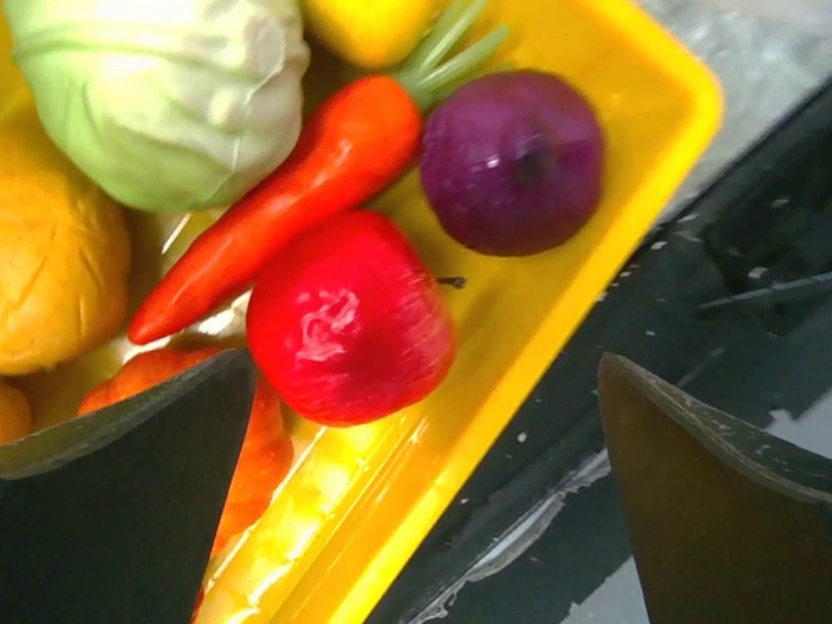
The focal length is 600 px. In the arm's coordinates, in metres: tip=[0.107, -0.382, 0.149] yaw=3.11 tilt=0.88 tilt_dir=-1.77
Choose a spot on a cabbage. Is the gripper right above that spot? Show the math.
Cabbage: pixel (162, 54)
Where the gripper would land: (399, 342)
Offset right in the picture ≈ -0.070 m
Offset up in the picture ≈ 0.084 m
Picture right, in the arm's axes = (cos(yaw), sin(yaw)) = (cos(3.11), sin(3.11)) = (-1.000, 0.032)
Picture up, in the arm's axes = (-sin(yaw), cos(yaw)) = (-0.032, -1.000)
Move = offset right × picture right + offset up × picture up = -0.070 × (-1.000, 0.032) + 0.084 × (-0.032, -1.000) = (0.067, -0.086) m
Target = tip + move = (0.107, -0.382) + (0.067, -0.086) = (0.174, -0.468) m
Distance to move = √(0.067² + (-0.086)²) = 0.109 m
Lined up (within 0.02 m)? 0.109 ≥ 0.02, so no
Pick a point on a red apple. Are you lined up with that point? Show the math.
Red apple: pixel (350, 329)
Where the gripper would land: (399, 342)
Offset right in the picture ≈ -0.016 m
Offset up in the picture ≈ 0.004 m
Picture right, in the arm's axes = (cos(yaw), sin(yaw)) = (cos(3.11), sin(3.11)) = (-1.000, 0.032)
Picture up, in the arm's axes = (-sin(yaw), cos(yaw)) = (-0.032, -1.000)
Move = offset right × picture right + offset up × picture up = -0.016 × (-1.000, 0.032) + 0.004 × (-0.032, -1.000) = (0.016, -0.005) m
Target = tip + move = (0.107, -0.382) + (0.016, -0.005) = (0.123, -0.387) m
Distance to move = √(0.016² + (-0.005)²) = 0.017 m
Lined up (within 0.02 m)? 0.017 < 0.02, so yes
